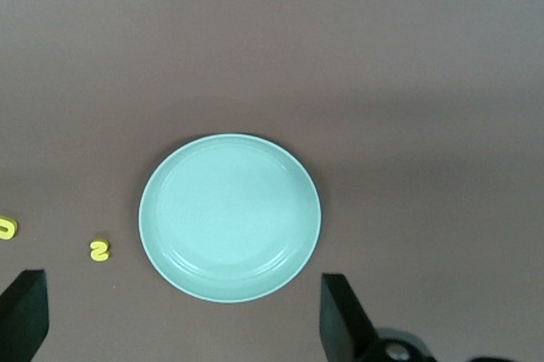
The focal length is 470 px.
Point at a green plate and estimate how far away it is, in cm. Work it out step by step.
Location: (230, 216)
Edges: (138, 218), (321, 218)
Size in the image = 321 - 138 = 183 px
Actual size ≈ 19.9 cm
Depth = focal length × actual size / size in the image = 470 × 19.9 / 183 = 51.1 cm
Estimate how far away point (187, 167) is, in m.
0.510
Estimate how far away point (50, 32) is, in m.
0.484
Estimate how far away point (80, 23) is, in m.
0.482
